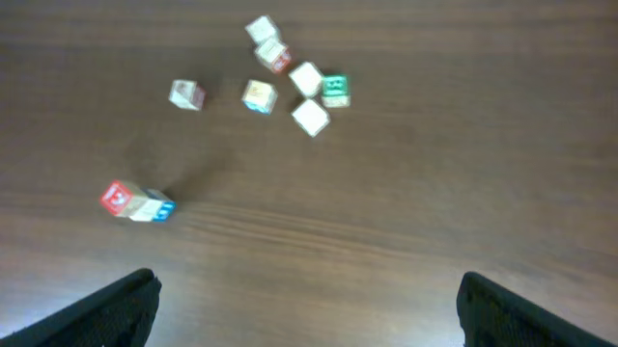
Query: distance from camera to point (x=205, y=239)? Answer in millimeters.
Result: Close to 414 millimeters.
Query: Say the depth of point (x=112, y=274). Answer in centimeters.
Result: Point (x=112, y=274) sits about 42.3 centimeters away.
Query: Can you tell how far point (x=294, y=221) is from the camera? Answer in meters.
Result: About 0.402 meters from the camera.
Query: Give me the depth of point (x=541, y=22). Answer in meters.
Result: Approximately 0.407 meters.
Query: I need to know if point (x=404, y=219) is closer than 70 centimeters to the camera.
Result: yes
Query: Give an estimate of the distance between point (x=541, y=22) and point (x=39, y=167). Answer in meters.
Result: That's roughly 0.743 meters.
